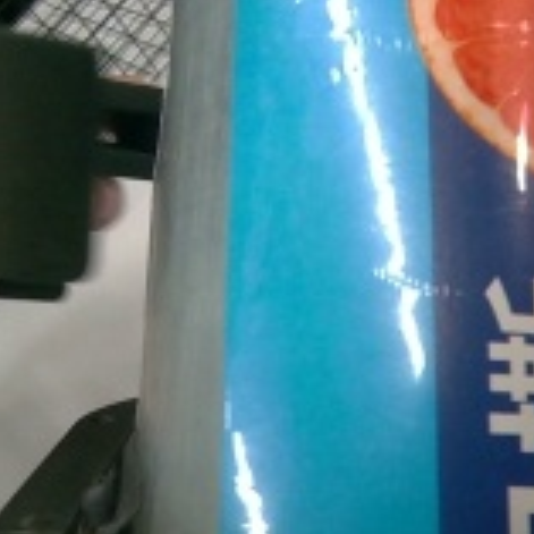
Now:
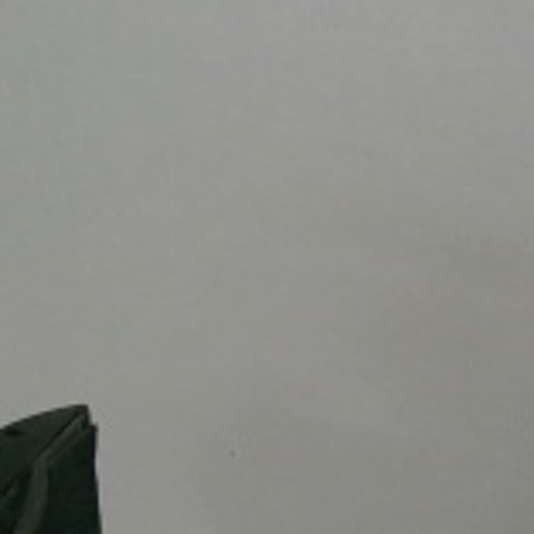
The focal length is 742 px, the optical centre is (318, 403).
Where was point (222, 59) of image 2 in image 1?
out of view
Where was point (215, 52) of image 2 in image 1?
out of view
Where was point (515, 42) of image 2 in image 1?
out of view
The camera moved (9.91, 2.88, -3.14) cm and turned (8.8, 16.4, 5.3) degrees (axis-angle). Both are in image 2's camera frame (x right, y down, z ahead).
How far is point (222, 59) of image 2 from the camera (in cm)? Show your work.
Match in image 1: out of view, so can't triangulate
Depth ≈ 30.6 cm
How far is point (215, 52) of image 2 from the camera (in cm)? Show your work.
Match in image 1: out of view, so can't triangulate
Depth ≈ 31.0 cm
